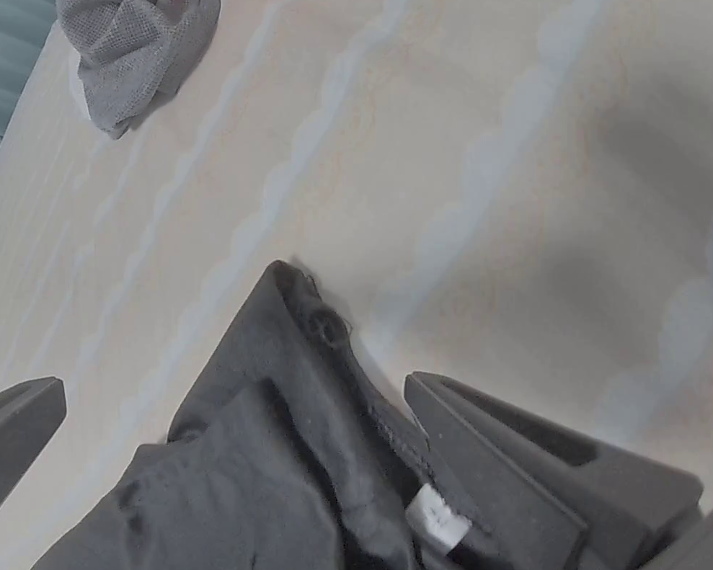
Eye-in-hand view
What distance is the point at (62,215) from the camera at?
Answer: 0.307 m.
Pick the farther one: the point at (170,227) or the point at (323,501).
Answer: The point at (170,227).
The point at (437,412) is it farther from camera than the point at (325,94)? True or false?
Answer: False.
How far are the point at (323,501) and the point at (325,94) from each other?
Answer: 0.162 m.
